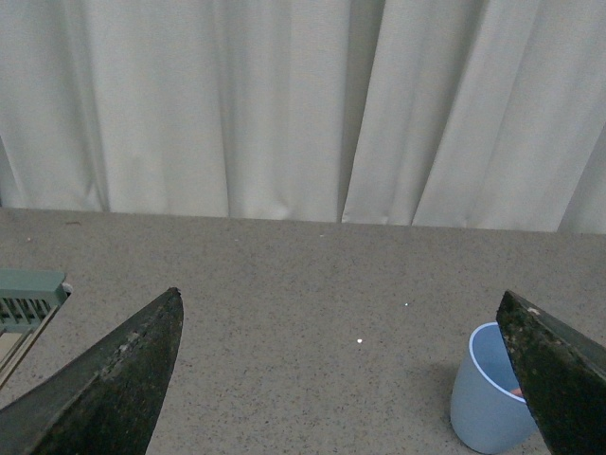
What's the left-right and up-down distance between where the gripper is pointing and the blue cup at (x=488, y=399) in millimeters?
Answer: 141 mm to the right and 197 mm down
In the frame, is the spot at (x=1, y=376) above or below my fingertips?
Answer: below
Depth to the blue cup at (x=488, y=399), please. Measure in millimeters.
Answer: 301 mm
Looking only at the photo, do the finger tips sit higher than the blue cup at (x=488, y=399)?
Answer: yes
